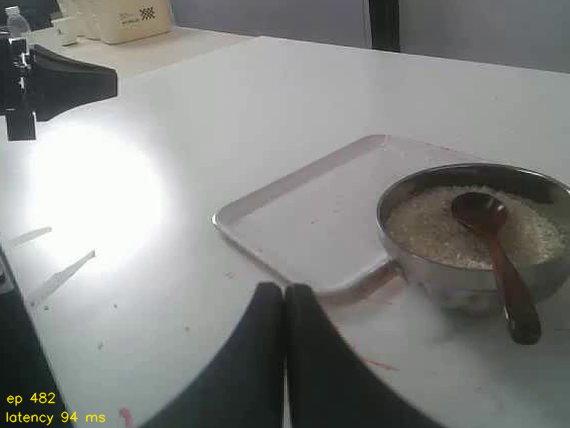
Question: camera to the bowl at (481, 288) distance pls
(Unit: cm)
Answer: About 31.6 centimetres

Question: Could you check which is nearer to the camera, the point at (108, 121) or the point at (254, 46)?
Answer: The point at (108, 121)

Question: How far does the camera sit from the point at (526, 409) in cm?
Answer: About 30.2 centimetres

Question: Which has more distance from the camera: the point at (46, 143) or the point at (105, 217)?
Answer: The point at (46, 143)

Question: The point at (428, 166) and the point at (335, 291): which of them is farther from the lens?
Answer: The point at (428, 166)

